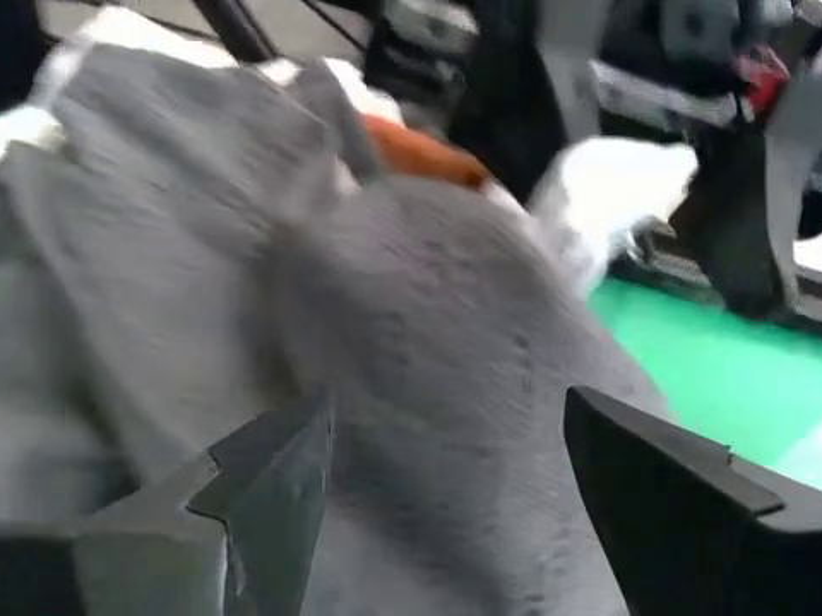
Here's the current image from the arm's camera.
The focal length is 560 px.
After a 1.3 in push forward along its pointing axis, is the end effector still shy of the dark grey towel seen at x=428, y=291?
yes
